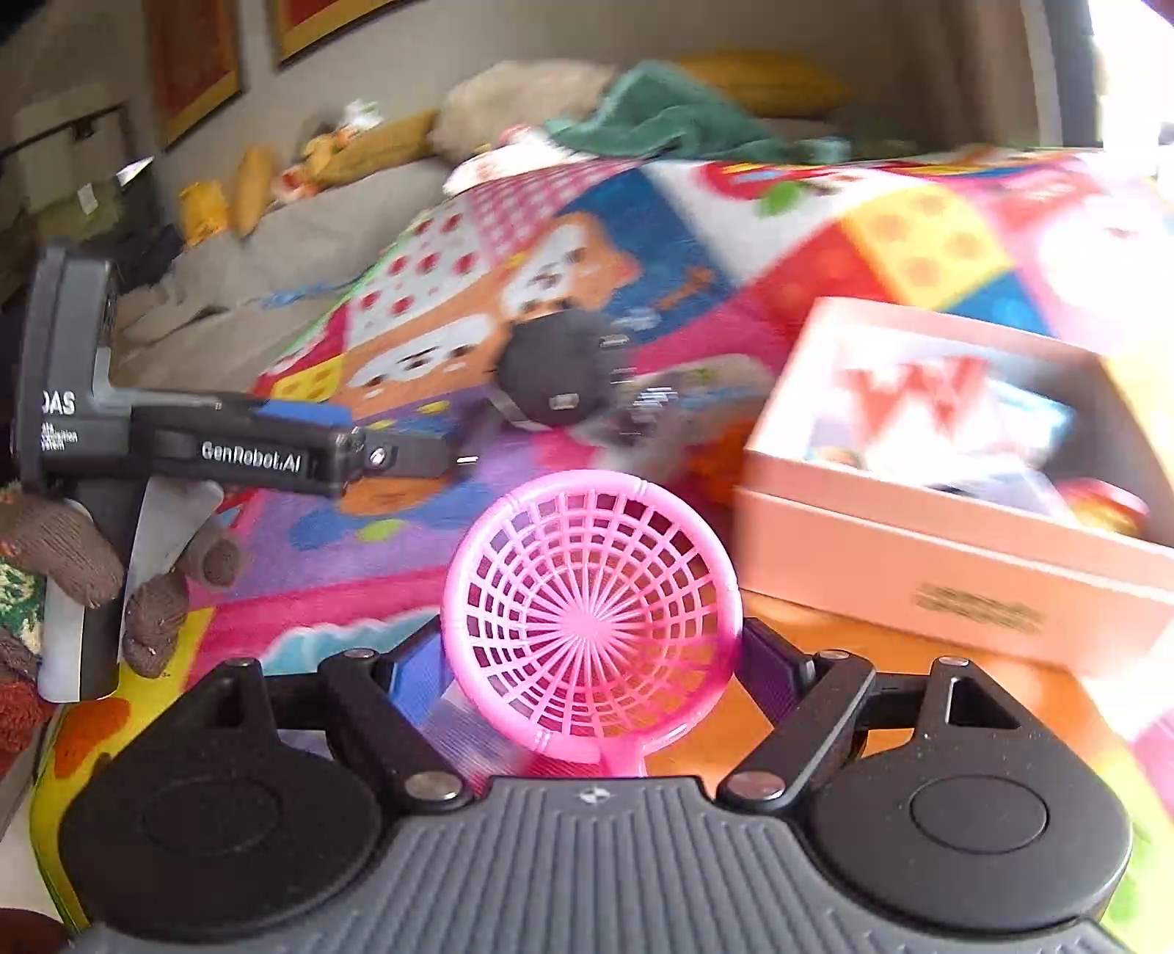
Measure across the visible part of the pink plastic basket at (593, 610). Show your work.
True span ≈ 7.4 cm
Edge pixels: (450, 569), (735, 664)
Span in the image = √((735 − 450)² + (664 − 569)²) = 300 px
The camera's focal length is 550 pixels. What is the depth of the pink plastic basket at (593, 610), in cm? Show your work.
Distance from the camera = focal length × true span ÷ span in the image = 550 × 7.4 ÷ 300 = 13.6 cm
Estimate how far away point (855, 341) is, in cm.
31.3
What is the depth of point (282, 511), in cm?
31.9
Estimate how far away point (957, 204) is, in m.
0.30
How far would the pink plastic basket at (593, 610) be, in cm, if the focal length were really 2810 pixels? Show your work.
Distance from the camera = focal length × true span ÷ span in the image = 2810 × 7.4 ÷ 300 = 69.3 cm
